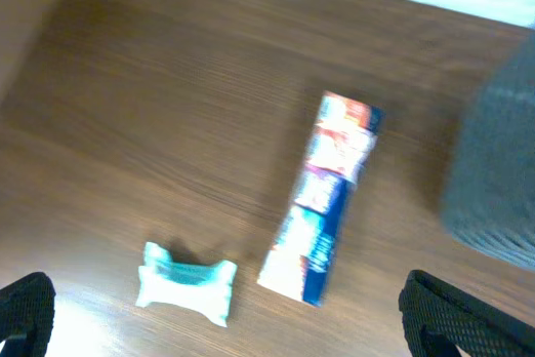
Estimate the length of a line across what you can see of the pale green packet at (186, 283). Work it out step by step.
Actual size ≈ 12.7 cm
Endpoints: (138, 272), (231, 295)
Size in pixels = √((231 − 138)² + (295 − 272)²) = 96 px
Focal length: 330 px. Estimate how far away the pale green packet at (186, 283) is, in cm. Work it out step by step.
Depth = focal length × actual size ÷ size in pixels = 330 × 12.7 ÷ 96 = 43.7 cm
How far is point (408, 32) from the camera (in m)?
0.522
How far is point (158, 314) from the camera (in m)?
0.450
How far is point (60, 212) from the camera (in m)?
0.503
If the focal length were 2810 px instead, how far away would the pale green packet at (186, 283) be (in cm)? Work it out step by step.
Depth = focal length × actual size ÷ size in pixels = 2810 × 12.7 ÷ 96 = 371.7 cm
